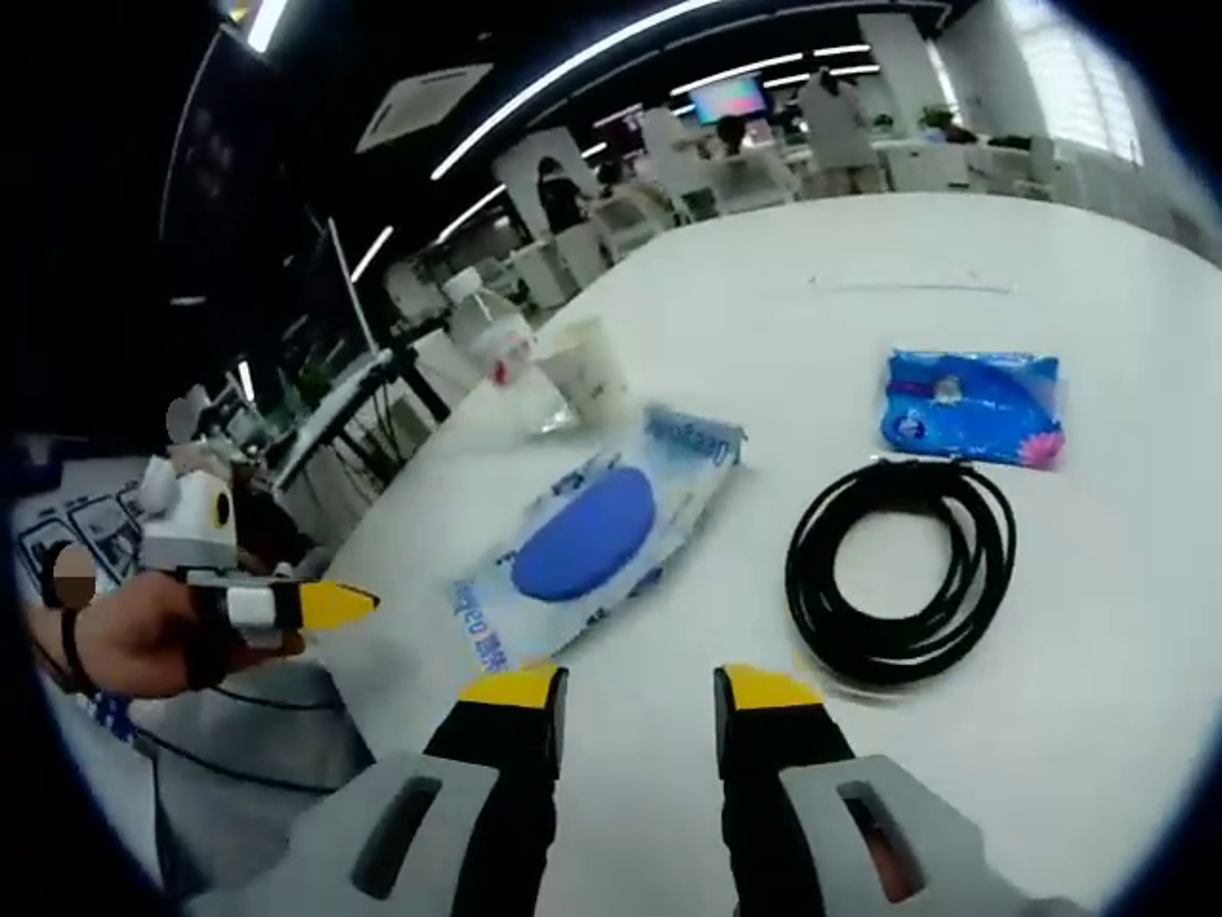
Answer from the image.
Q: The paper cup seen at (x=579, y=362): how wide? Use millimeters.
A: About 53 millimeters, judging by the image.
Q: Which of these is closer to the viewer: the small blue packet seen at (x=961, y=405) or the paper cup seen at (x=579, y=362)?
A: It looks like the small blue packet is nearer.
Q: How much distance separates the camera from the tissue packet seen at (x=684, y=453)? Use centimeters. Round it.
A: The camera is 26 centimeters from the tissue packet seen at (x=684, y=453).
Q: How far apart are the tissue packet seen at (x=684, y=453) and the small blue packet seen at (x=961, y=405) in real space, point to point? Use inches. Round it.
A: approx 7 inches
